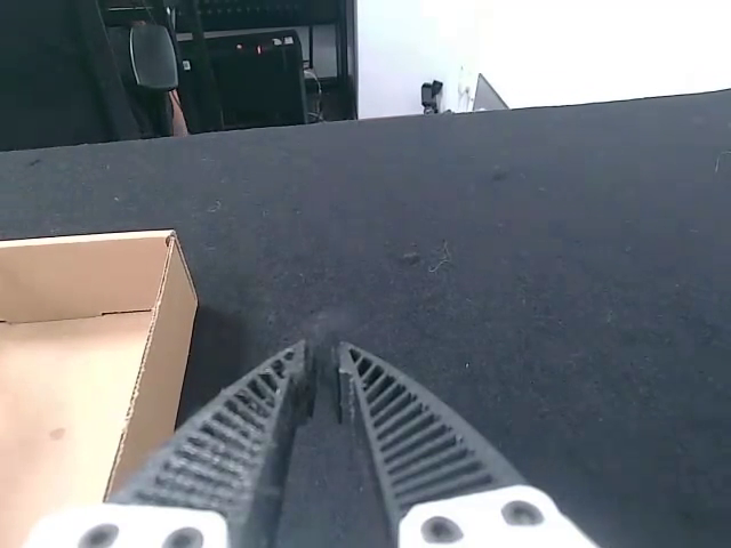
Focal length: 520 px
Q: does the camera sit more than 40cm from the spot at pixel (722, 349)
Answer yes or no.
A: no
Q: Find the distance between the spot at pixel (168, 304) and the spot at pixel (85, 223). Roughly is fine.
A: 15cm
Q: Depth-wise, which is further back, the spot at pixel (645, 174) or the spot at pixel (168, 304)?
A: the spot at pixel (645, 174)
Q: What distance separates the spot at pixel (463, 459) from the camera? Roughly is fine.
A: 9cm
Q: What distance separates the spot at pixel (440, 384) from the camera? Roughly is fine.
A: 24cm
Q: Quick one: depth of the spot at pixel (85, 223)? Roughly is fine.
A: 33cm
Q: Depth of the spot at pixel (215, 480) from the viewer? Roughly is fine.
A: 9cm
